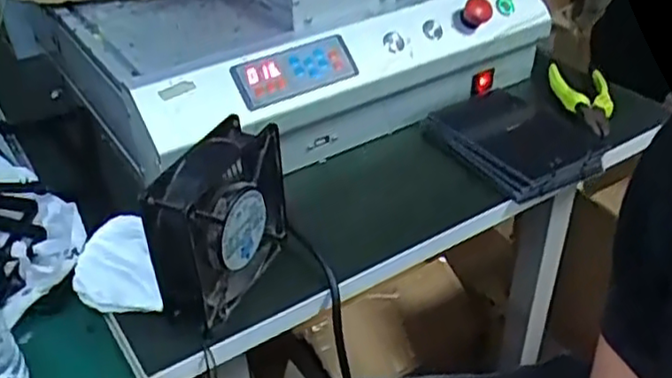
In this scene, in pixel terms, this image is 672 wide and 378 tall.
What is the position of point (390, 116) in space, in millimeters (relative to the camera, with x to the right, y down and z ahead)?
(53, -71, 654)

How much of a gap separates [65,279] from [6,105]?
321 mm

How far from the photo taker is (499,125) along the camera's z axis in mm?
737

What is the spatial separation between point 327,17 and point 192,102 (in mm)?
146

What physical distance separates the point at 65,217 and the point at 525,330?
588 mm

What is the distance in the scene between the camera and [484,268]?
42.89 inches

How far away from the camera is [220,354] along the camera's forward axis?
1.582ft

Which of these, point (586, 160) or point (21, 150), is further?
point (21, 150)

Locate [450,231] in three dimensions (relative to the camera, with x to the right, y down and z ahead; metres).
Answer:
(0.096, 0.036, 0.566)

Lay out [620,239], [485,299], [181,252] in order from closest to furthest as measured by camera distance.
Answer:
[620,239] < [181,252] < [485,299]

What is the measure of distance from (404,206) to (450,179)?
0.059 m

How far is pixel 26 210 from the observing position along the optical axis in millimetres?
549

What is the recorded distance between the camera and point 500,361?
2.927 feet

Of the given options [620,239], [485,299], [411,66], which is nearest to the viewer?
[620,239]

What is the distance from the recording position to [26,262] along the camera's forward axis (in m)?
0.502

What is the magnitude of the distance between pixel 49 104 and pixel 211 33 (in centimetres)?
25.8

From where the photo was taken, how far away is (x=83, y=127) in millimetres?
728

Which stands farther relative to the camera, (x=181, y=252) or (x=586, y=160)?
(x=586, y=160)

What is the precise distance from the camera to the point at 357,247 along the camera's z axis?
74.2cm

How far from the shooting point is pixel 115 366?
0.509 metres

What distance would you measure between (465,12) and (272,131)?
0.273 m

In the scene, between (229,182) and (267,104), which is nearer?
(229,182)

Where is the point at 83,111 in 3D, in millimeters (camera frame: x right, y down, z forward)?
(-272, -83, 714)
